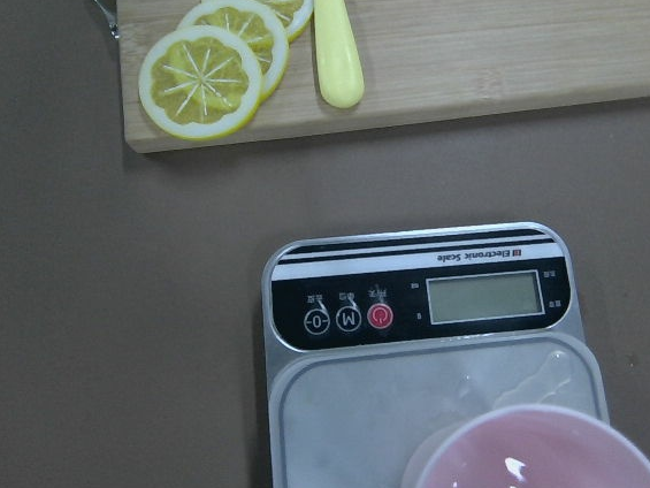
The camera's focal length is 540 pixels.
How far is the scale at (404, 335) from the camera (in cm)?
23.4
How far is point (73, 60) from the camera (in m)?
0.282
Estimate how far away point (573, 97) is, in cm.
28.8
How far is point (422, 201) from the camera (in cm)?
28.1
